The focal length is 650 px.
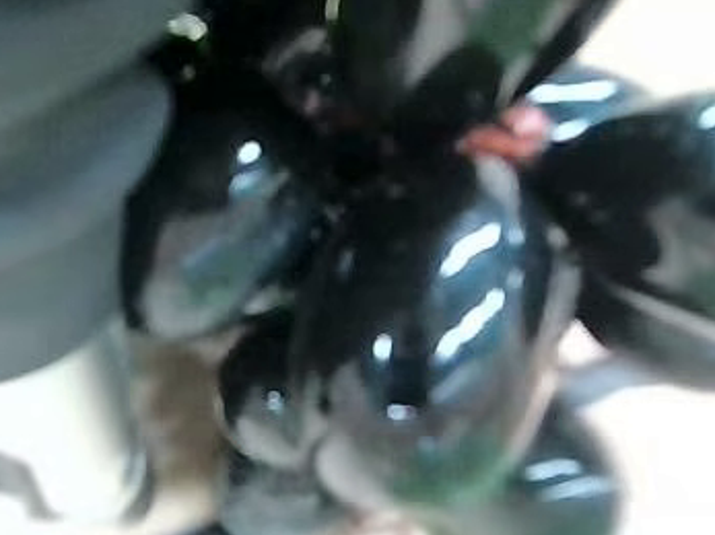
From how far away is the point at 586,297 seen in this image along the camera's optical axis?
0.082 metres

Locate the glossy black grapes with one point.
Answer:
[429, 315]

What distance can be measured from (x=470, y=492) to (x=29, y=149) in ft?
0.187

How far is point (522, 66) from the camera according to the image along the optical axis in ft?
0.240

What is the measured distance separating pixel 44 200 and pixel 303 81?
3.5 centimetres

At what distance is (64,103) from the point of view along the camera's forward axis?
58 mm

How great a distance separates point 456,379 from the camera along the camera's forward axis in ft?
0.217

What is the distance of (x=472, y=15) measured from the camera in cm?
6.8

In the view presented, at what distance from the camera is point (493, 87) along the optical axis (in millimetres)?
74

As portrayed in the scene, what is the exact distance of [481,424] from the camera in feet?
0.222

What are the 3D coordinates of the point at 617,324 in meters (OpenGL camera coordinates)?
(0.030, -0.007, -0.085)

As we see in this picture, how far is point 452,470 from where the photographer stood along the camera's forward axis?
0.069m

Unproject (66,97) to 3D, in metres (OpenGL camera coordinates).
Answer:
(-0.027, 0.016, -0.057)

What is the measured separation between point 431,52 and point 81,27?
0.035 m
